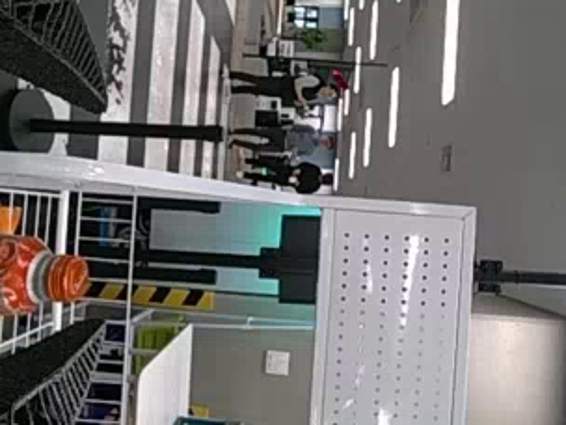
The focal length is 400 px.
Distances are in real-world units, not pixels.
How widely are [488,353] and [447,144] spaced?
2.645 metres

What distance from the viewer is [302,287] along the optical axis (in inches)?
59.61

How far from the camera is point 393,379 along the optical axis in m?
0.509

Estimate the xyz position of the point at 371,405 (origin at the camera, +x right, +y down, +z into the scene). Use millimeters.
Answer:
(111, 243, 509)

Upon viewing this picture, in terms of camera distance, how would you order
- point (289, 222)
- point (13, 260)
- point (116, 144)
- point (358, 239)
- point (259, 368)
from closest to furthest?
point (13, 260), point (358, 239), point (289, 222), point (259, 368), point (116, 144)

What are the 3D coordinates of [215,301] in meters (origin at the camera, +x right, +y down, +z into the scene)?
(-0.379, 0.492, 2.230)

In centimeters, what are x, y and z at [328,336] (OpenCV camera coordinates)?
(5.7, 15.6, 51.0)

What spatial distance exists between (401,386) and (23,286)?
0.437 meters

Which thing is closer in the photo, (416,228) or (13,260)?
(13,260)

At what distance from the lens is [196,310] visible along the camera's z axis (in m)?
2.168

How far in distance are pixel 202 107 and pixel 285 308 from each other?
3270mm

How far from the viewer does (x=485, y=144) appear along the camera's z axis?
346.5cm

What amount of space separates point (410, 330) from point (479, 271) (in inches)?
40.55

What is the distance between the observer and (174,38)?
3.682m

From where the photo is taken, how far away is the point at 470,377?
84.00 inches

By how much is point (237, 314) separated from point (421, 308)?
1807 mm

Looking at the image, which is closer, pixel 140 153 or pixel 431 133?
pixel 140 153

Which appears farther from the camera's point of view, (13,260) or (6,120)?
(6,120)

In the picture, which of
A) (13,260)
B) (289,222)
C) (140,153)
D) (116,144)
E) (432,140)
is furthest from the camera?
(432,140)

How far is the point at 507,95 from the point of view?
126.07 inches

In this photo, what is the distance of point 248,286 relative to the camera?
2.220 m

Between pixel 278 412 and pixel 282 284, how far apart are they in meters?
1.053

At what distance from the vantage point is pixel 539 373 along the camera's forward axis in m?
2.115
